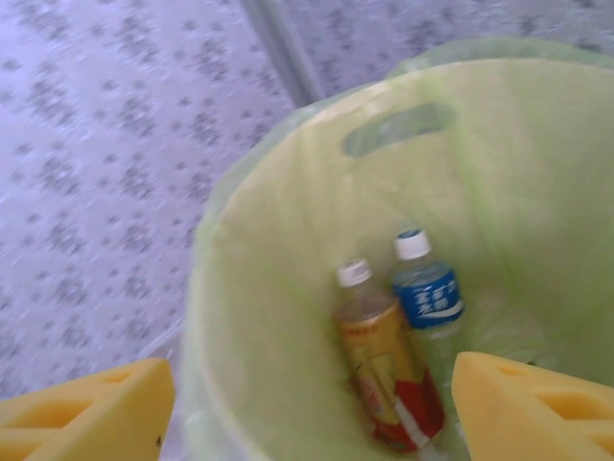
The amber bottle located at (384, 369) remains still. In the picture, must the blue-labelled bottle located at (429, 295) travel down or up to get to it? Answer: down
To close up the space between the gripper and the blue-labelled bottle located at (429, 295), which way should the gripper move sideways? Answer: right
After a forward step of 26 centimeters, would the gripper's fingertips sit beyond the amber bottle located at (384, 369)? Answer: yep
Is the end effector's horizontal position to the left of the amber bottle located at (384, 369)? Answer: yep
